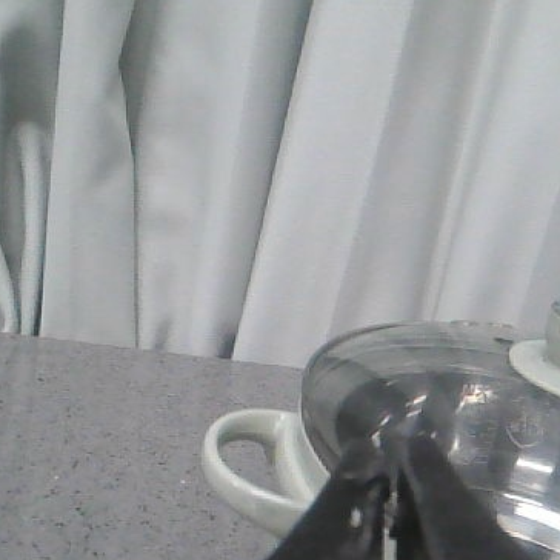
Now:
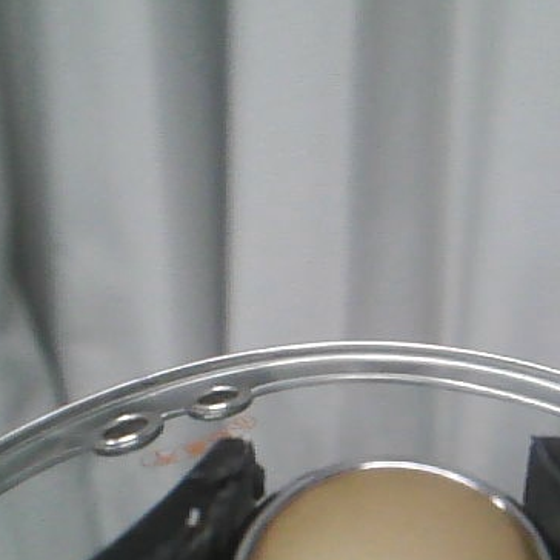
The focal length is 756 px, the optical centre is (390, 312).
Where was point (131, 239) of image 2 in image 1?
[224, 45]
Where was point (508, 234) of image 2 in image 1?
[523, 100]
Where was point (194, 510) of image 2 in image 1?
on the gripper
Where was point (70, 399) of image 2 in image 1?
[145, 181]
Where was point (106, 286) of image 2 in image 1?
[195, 85]
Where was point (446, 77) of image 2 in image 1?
out of view
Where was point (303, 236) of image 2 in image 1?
[362, 66]
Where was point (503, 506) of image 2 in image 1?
moved
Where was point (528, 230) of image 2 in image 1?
[540, 98]
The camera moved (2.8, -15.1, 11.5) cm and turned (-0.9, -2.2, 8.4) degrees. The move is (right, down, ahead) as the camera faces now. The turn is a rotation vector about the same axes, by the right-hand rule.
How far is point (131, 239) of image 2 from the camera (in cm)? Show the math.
In image 1: (224, 45)
Lens distortion: small
Without the rotation = (224, 45) rotated by (0.9, 2.2, -8.4) degrees = (215, 59)
Disparity in y = 59 - 239 = -180 px
Pixels from centre = 59 - 312 = -253 px
Depth = (focal length × move down - pixels from centre × move ahead) / disparity = (756 × (-15.1) - (-253) × 11.5) / (-180) = (-11415.6 - (-2909.5)) / (-180) = -8506.1 / (-180) = 47.3 cm
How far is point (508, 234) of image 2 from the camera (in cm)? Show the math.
In image 1: (523, 100)
Lens distortion: small
Without the rotation = (523, 100) rotated by (0.9, 2.2, -8.4) degrees = (520, 66)
Disparity in y = 66 - 234 = -168 px
Pixels from centre = 66 - 312 = -246 px
Depth = (focal length × move down - pixels from centre × move ahead) / disparity = (756 × (-15.1) - (-246) × 11.5) / (-168) = (-11415.6 - (-2829)) / (-168) = -8586.6 / (-168) = 51.1 cm
